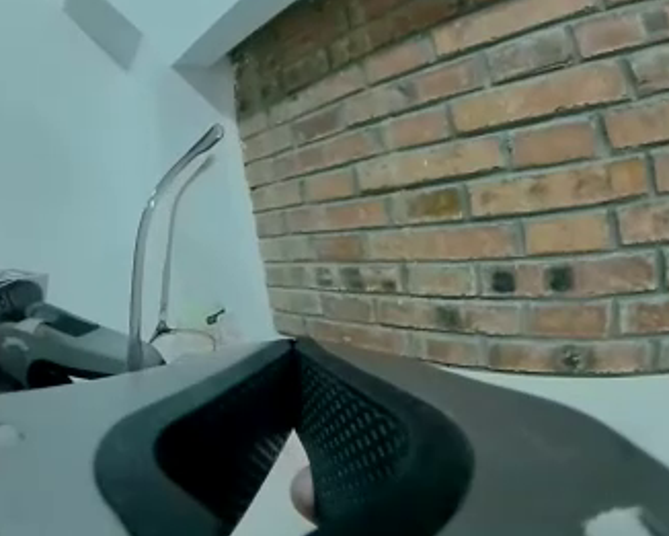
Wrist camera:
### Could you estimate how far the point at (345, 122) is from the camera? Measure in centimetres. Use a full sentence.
From the viewpoint of this photo, the point at (345, 122) is 49 centimetres away.

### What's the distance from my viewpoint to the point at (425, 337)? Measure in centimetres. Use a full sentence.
The point at (425, 337) appears at a camera distance of 52 centimetres.

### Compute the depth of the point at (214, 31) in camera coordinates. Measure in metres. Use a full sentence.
The distance between the lens and the point at (214, 31) is 0.44 metres.

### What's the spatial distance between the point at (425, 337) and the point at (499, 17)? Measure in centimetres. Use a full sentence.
A straight line from the point at (425, 337) to the point at (499, 17) would be 50 centimetres long.

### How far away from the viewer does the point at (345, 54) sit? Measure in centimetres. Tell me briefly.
The depth of the point at (345, 54) is 45 centimetres.

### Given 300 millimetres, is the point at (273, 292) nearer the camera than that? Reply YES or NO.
NO

